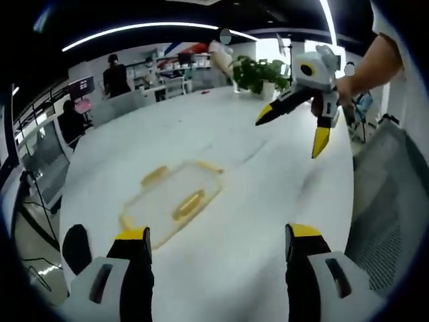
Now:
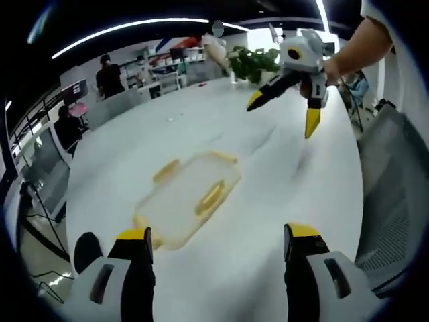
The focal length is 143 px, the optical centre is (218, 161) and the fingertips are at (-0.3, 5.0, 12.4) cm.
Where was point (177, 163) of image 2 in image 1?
[165, 169]
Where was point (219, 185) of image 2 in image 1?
[198, 194]
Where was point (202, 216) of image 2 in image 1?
[179, 221]
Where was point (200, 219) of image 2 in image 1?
[178, 224]
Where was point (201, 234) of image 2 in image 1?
[178, 238]
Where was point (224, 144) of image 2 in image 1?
[214, 154]
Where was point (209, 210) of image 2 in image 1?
[187, 217]
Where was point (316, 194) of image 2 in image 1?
[301, 209]
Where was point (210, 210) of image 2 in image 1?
[188, 216]
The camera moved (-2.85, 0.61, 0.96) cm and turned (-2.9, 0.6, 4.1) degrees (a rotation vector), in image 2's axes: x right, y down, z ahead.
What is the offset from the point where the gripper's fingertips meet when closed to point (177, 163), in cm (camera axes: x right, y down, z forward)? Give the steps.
Match in image 1: (165, 169)
Lens distortion: too large to triangulate
Estimated depth: about 24.4 cm
Right of the camera = (x - centre x) * depth / focal length = (177 - 218) * 24.4 / 143 = -7.0 cm
Down from the camera = (y - centre y) * depth / focal length = (163 - 161) * 24.4 / 143 = 0.3 cm
Offset = (right, down, depth) - fingertips = (-7.0, 0.3, 24.4) - (-0.3, 5.0, 12.4) = (-6.7, -4.7, 12.0) cm
Between the fingers? no
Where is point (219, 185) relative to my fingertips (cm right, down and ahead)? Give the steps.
Match in image 1: (198, 194)
Lens distortion: small
With the camera's turn undone = (198, 194) rotated by (2.9, -0.6, -4.1) degrees = (199, 188)
Parallax in x = 199 - 219 = -20 px
Pixels from centre = 199 - 218 = -19 px
Depth = (focal length * move right - pixels from centre * move ahead) / parallax = (143 * (-2.85) - (-19) * 0.96) / (-20) = (-407.55 - (-18.24)) / (-20) = -389.31 / (-20) = 19.5 cm
Right of the camera = (x - centre x) * depth / focal length = (219 - 218) * 19.5 / 143 = 0.1 cm
Down from the camera = (y - centre y) * depth / focal length = (185 - 161) * 19.5 / 143 = 3.3 cm
Offset = (right, down, depth) - fingertips = (0.1, 3.3, 19.5) - (-0.3, 5.0, 12.4) = (0.4, -1.7, 7.1) cm
Between the fingers? no
